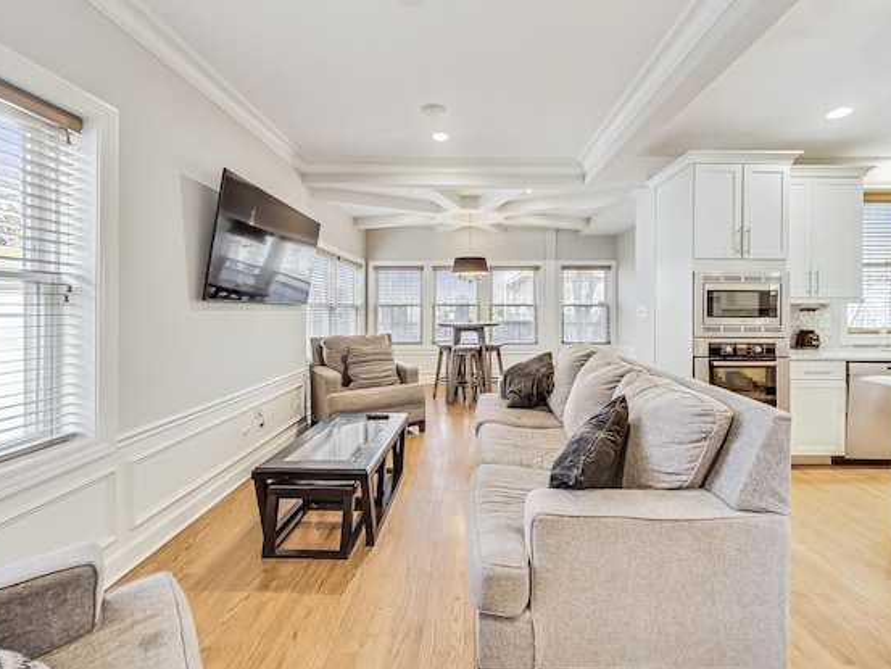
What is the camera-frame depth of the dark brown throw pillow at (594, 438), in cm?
158.2
